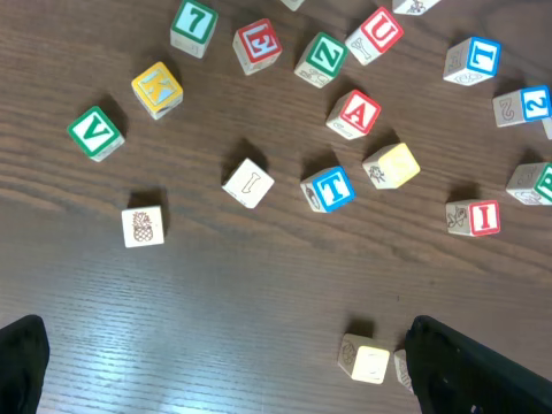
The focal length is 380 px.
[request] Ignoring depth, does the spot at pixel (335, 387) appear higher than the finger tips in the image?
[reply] no
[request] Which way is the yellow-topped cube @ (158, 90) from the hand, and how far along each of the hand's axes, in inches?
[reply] 2.0 to the left, 1.0 up, 9.2 forward
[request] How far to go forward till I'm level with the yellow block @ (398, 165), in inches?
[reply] 9.2
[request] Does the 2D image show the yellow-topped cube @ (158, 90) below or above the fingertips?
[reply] above
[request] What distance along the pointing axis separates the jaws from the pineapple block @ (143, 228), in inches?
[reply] 7.3
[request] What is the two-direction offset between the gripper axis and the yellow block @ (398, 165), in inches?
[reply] 6.0 to the right, 1.4 down
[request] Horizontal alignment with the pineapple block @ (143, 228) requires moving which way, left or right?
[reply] left
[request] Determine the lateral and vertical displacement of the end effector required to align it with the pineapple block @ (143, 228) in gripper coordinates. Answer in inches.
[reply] 2.5 to the left, 2.8 down
